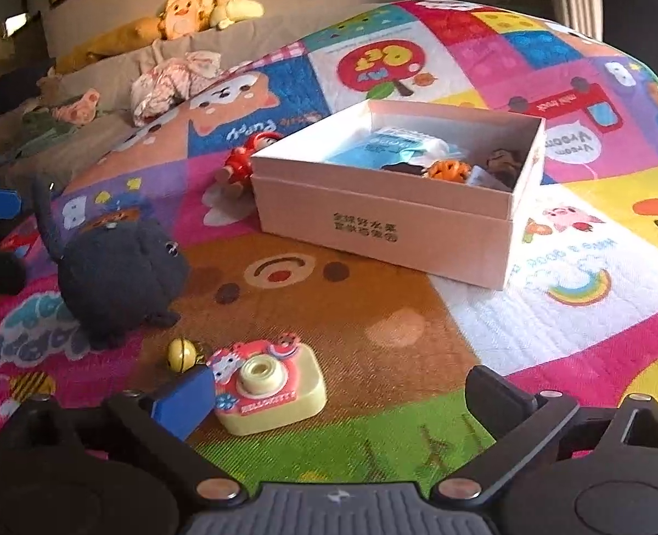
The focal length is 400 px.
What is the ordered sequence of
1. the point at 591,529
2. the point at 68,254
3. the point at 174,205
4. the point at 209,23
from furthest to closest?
the point at 209,23, the point at 174,205, the point at 68,254, the point at 591,529

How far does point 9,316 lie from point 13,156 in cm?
160.0

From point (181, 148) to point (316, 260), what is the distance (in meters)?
0.314

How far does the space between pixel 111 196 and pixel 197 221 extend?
172 mm

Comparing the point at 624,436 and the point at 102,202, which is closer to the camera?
the point at 624,436

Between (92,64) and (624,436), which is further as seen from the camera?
(92,64)

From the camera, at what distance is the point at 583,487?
0.159 feet

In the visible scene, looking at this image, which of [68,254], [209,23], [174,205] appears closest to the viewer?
[68,254]

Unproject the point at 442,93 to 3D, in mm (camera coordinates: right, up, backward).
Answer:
(152, 234, -501)

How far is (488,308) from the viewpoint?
240 millimetres

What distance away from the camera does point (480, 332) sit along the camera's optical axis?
0.736 feet

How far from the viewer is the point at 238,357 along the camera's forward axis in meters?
0.204

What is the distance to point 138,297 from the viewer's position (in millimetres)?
235

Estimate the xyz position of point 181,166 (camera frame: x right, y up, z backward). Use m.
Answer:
(-0.187, 0.129, -0.487)

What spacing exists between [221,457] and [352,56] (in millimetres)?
587

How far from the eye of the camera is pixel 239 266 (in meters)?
0.311

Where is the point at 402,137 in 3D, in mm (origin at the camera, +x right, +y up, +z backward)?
(70, 124, -373)

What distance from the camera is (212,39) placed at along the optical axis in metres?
1.354

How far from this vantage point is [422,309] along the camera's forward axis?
9.75 inches

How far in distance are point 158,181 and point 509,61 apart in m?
0.507

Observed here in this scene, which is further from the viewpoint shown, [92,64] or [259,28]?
[92,64]

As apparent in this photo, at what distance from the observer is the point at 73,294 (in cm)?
22.0

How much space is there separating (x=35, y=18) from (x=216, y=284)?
293.9 centimetres
